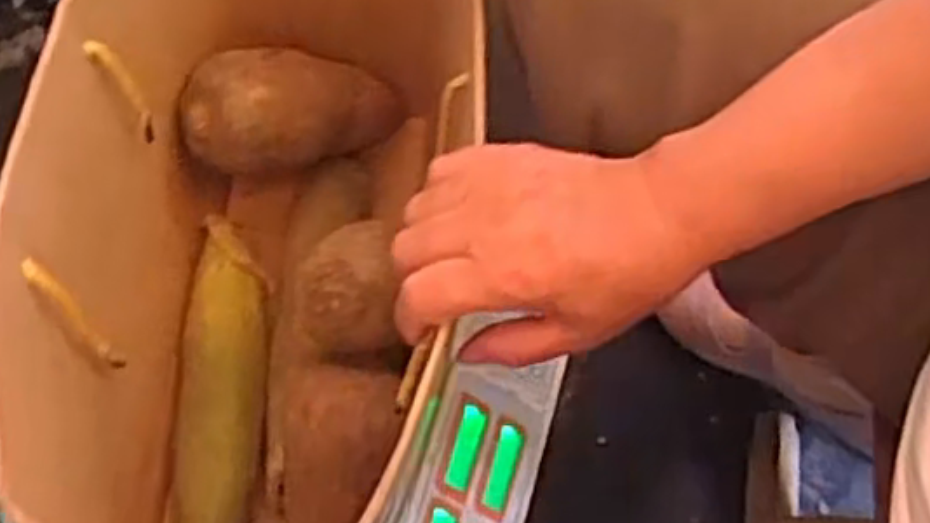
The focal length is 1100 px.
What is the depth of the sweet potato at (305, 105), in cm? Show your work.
Endpoints: (179, 112), (403, 112)
Physical size ≈ 14.4 cm
Size in the image = 403 − 179 = 224 px
Depth = focal length × physical size / size in the image = 1100 × 14.4 / 224 = 70.7 cm
